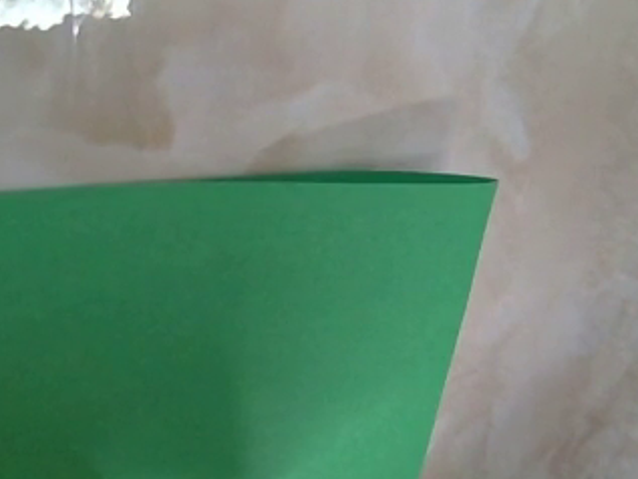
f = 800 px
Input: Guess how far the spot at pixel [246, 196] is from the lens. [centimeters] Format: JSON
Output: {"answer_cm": 8.8}
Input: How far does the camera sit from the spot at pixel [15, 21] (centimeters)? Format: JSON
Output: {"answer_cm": 6.3}
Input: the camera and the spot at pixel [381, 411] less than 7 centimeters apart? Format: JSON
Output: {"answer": false}
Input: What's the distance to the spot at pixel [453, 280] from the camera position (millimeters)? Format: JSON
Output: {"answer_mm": 122}
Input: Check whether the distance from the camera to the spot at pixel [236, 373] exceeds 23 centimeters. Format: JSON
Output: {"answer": false}
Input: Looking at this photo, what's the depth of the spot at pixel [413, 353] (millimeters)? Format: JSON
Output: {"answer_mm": 121}
